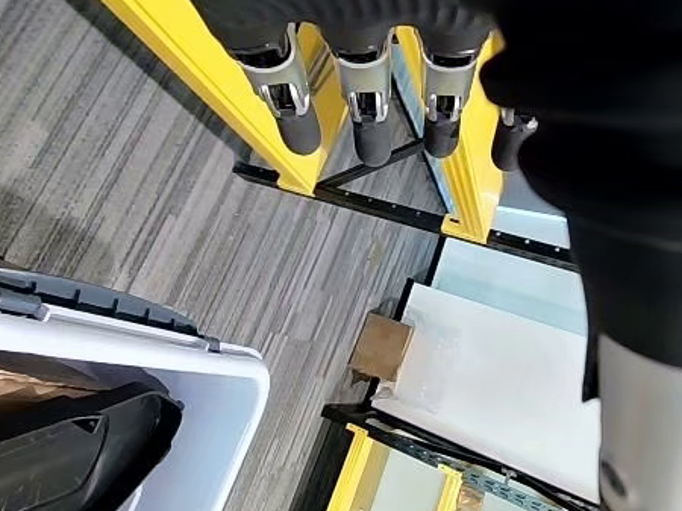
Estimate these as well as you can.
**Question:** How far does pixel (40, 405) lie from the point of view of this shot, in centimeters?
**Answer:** 38.0 cm

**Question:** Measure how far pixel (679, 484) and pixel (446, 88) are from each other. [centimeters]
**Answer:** 12.8 cm

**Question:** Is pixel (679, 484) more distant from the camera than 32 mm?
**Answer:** yes

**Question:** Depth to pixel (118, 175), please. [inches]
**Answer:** 35.1 in

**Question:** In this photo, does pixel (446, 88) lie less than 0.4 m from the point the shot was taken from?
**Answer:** yes

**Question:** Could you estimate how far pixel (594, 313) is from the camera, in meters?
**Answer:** 0.067 m

